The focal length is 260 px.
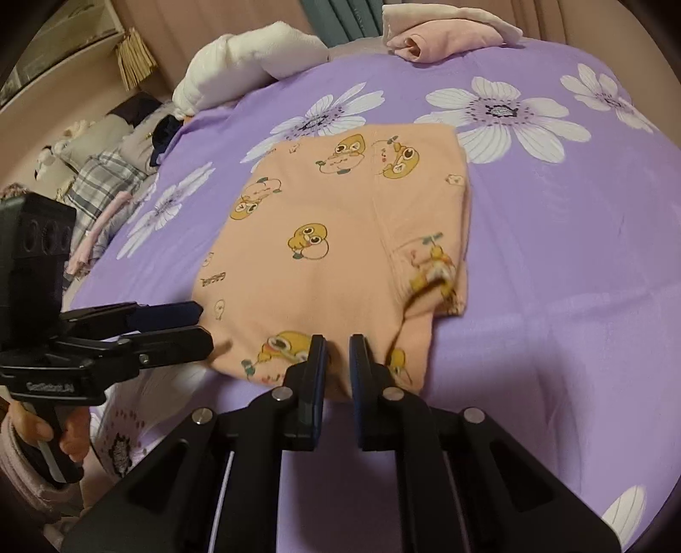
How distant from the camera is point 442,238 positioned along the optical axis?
0.375ft

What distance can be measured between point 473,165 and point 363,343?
17.2 cm

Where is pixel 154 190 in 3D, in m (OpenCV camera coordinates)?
(-0.496, -0.233, 0.533)

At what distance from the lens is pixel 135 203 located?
57.2 centimetres

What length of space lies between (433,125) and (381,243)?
0.125 metres

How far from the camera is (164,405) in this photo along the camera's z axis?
13.9 cm

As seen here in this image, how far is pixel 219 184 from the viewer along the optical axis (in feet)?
1.153

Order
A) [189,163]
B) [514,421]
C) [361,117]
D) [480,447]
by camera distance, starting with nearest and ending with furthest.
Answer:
[480,447] → [514,421] → [361,117] → [189,163]

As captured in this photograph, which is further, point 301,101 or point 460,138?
point 301,101

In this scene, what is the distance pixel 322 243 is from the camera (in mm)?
144

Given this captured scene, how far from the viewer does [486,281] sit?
0.398ft

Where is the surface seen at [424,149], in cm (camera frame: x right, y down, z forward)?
(6.0, -9.3, 16.5)

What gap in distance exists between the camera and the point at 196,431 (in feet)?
0.189

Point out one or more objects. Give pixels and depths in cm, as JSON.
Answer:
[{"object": "white pillow", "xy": [251, 64], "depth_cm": 42.6}]

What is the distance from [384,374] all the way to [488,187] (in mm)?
152

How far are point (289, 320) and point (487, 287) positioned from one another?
10.2cm

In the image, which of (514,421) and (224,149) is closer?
(514,421)

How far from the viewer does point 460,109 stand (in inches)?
9.76
